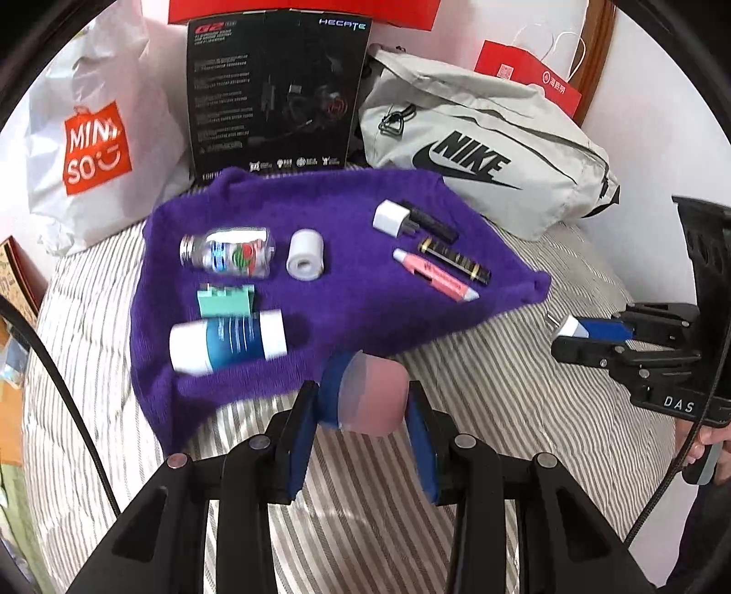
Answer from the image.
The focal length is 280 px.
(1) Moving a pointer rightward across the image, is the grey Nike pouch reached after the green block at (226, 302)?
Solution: yes
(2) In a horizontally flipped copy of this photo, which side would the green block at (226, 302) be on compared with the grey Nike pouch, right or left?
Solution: right
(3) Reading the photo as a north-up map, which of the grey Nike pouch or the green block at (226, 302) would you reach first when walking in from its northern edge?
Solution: the grey Nike pouch
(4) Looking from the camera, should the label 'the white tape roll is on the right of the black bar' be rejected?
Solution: yes
